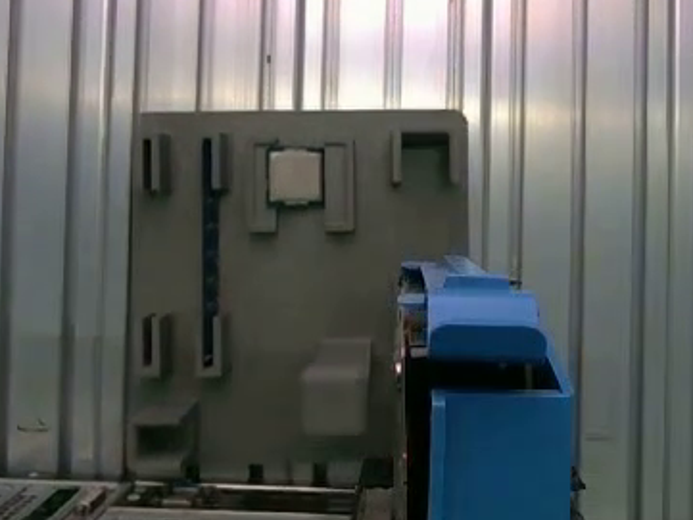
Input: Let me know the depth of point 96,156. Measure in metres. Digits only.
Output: 0.491
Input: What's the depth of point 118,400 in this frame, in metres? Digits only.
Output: 0.497
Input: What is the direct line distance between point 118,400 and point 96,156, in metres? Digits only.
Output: 0.154
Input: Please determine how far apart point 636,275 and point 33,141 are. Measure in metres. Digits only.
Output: 0.392
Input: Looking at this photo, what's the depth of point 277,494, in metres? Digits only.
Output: 0.473
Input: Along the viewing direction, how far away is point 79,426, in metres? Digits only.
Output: 0.500
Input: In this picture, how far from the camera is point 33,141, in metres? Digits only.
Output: 0.493
